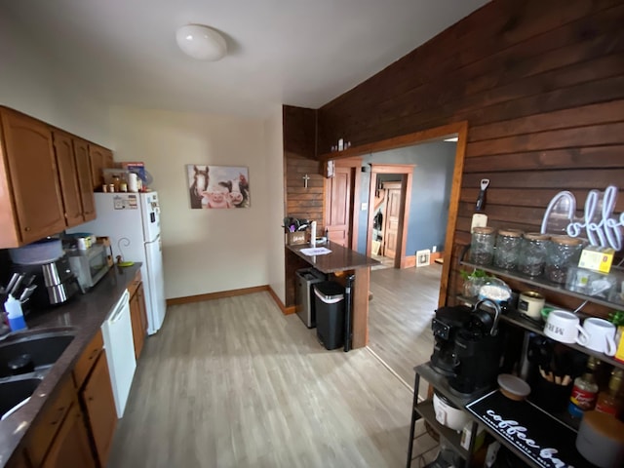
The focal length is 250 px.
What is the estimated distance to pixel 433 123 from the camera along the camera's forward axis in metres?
1.68

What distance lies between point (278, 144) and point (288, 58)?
136 cm

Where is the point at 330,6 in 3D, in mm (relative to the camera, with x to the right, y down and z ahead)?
(96, -1212, 1344)

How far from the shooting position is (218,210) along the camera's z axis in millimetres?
3670

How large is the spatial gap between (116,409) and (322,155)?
9.86 ft

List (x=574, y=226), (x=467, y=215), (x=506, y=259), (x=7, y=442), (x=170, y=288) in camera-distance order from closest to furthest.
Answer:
(x=7, y=442) → (x=574, y=226) → (x=506, y=259) → (x=467, y=215) → (x=170, y=288)

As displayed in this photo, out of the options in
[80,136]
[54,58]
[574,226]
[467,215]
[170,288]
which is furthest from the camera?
[170,288]

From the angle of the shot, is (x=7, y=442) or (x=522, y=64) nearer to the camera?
(x=7, y=442)

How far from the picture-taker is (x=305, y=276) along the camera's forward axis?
3.12m

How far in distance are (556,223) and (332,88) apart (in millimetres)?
2137

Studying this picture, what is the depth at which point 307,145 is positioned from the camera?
3188 millimetres

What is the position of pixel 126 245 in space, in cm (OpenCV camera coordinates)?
(-194, 12, 263)

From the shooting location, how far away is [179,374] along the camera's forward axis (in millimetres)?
2344

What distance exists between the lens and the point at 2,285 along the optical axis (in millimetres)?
1569

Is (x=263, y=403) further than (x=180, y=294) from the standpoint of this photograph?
No

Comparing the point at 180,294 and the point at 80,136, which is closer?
the point at 80,136

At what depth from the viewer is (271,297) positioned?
3.92 metres

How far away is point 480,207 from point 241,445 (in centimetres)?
215

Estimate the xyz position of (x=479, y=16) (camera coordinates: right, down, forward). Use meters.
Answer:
(0.90, -1.17, 1.35)

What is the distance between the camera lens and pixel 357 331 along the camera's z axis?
2.67 metres

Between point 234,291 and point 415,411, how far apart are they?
10.1 feet

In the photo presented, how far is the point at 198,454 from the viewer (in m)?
1.65

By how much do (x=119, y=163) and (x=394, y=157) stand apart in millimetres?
4352
